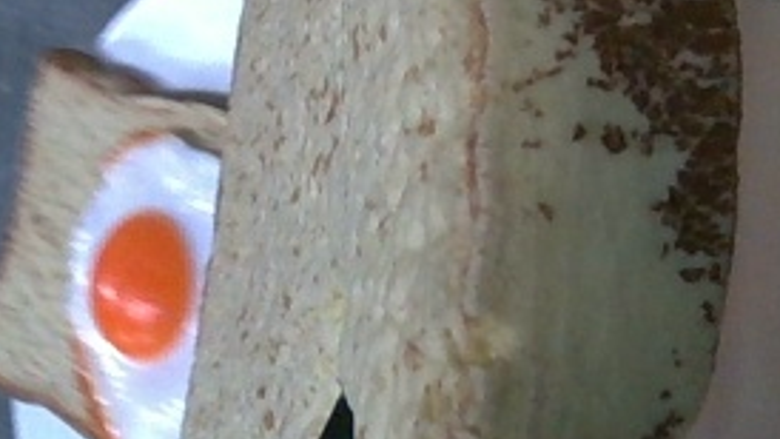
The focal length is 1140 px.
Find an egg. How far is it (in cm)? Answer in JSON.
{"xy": [143, 232], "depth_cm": 32.9}
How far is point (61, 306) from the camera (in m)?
0.36
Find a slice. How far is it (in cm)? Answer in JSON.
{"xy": [476, 215], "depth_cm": 6.7}
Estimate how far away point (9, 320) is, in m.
0.38
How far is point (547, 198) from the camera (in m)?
0.07
